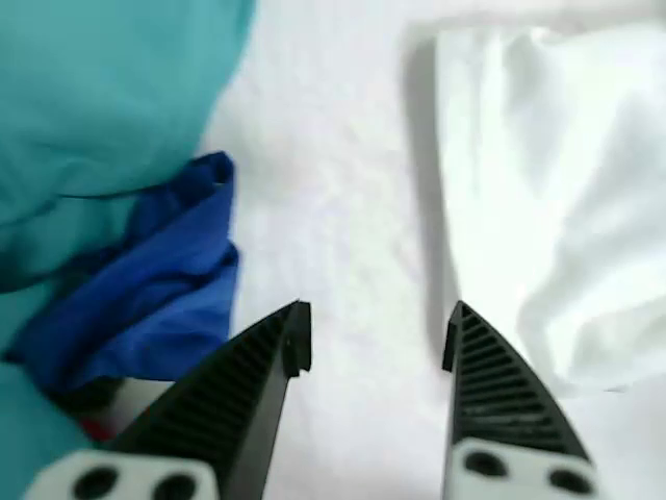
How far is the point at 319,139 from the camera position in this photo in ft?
0.535

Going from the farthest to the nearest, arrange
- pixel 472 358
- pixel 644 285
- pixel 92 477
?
pixel 644 285
pixel 472 358
pixel 92 477

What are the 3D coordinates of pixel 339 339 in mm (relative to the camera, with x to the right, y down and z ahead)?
(3, 38, 199)

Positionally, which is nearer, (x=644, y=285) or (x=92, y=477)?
(x=92, y=477)

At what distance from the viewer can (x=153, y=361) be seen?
156mm

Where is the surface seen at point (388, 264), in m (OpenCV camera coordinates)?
(0.022, 0.006, 0.184)

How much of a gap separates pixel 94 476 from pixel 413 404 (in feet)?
0.540

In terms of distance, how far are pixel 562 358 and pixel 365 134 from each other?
0.429 ft

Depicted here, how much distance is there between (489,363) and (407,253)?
0.273 feet

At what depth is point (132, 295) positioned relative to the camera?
0.495 ft

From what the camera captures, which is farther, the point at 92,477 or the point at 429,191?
the point at 429,191

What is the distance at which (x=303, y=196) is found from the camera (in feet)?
0.564

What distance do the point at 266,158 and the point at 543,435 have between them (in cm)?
12.1

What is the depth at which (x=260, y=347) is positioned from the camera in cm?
11.0

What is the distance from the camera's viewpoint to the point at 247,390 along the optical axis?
96 millimetres

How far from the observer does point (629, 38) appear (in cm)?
15.1

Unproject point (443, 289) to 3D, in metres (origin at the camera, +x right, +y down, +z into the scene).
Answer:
(0.044, 0.016, 0.189)

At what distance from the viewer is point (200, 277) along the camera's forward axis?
15.7 centimetres

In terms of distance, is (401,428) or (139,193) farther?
(401,428)

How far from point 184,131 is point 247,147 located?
3.8 cm

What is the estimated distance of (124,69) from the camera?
0.113 meters

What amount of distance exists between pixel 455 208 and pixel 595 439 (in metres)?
0.143

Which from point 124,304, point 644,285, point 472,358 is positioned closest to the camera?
point 472,358
